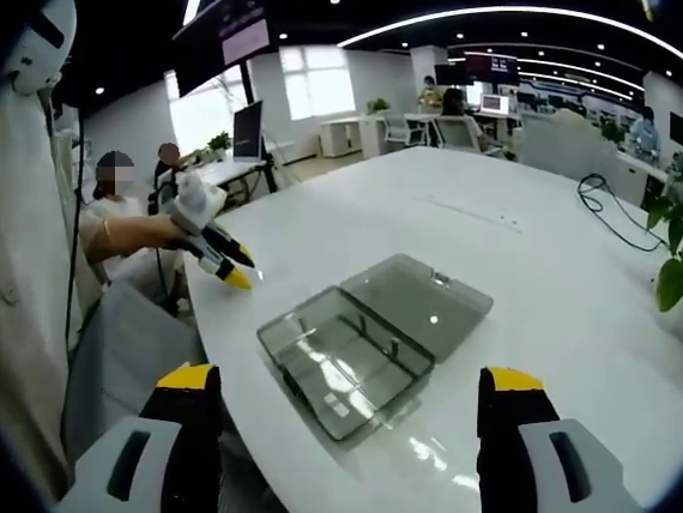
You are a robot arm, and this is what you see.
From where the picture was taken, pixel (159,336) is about 27 cm away.
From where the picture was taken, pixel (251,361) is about 29 cm away.
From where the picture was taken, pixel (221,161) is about 253 cm away.
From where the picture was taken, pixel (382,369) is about 25 cm away.
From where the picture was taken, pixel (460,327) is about 25 cm away.
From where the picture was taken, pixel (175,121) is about 328 cm away.
